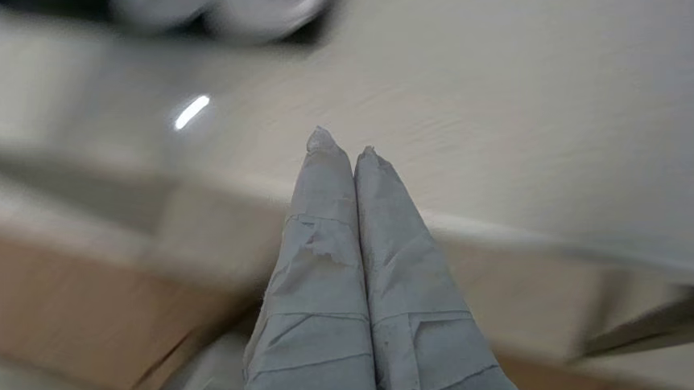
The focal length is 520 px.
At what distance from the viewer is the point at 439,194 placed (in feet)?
1.096

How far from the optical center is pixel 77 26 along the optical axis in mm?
422

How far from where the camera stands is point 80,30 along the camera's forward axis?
42.0 centimetres

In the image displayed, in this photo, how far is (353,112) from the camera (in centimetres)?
35.6

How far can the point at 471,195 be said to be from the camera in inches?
12.96

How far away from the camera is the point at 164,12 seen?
1.329 ft

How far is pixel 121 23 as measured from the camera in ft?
1.366
